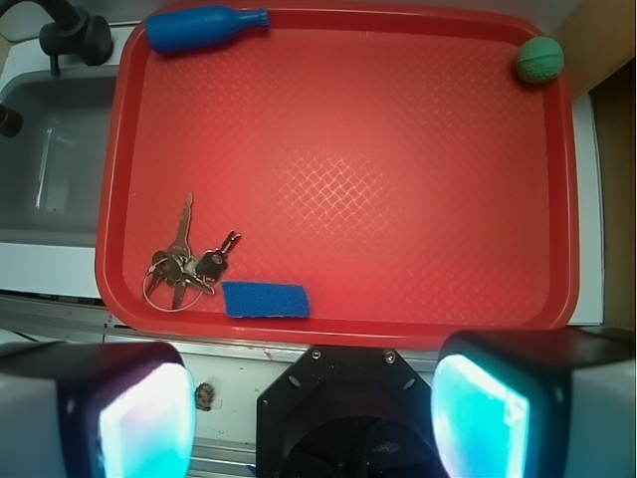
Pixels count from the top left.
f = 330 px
I'd like the distance from the camera to the spot at x=103, y=261.
Answer:
~28.7 cm
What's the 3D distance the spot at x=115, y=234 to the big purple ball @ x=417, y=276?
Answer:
I don't see any big purple ball in this image.
Locate the silver keys and estimate the distance from the camera (cm).
Answer:
x=183, y=268, 28.6 cm
